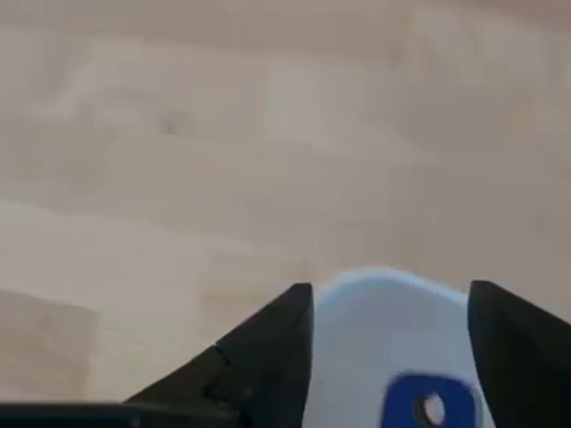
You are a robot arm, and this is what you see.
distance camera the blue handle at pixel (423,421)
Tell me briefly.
About 8.0 inches.
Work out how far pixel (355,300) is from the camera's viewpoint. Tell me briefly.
About 8.5 inches from the camera.
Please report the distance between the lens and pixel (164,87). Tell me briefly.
Its depth is about 10.1 inches.
